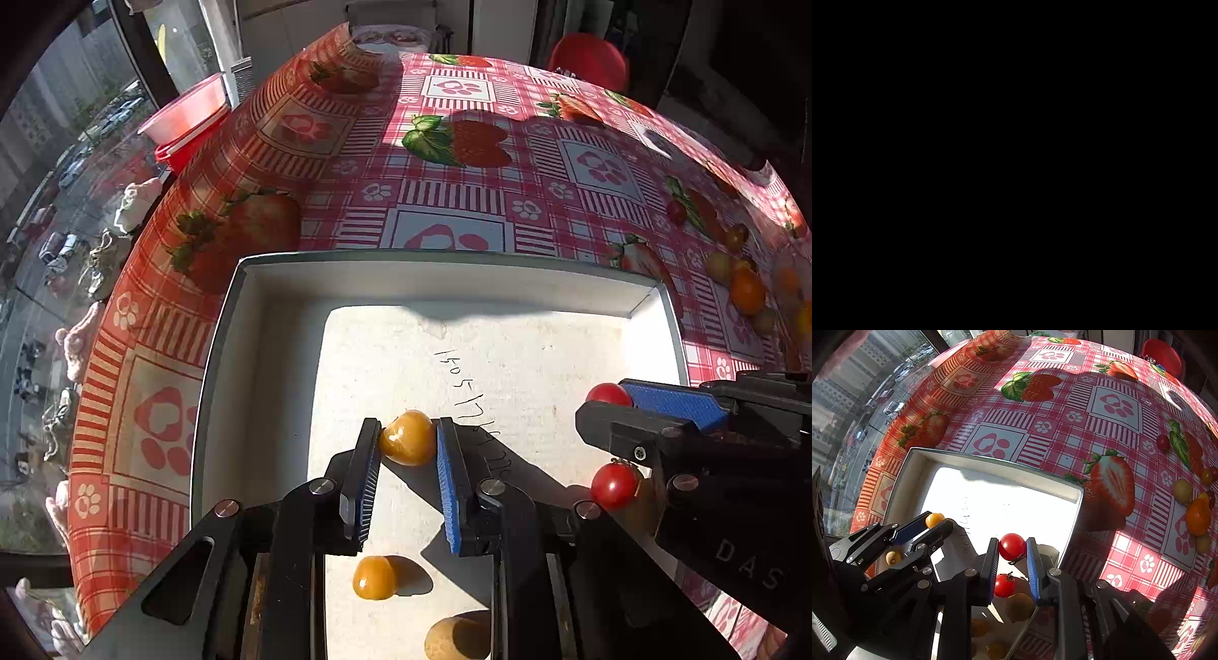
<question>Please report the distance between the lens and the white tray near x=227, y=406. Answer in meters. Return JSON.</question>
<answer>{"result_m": 0.120}</answer>
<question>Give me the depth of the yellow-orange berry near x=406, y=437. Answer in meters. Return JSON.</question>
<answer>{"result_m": 0.110}</answer>
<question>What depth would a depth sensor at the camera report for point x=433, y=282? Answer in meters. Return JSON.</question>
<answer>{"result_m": 0.140}</answer>
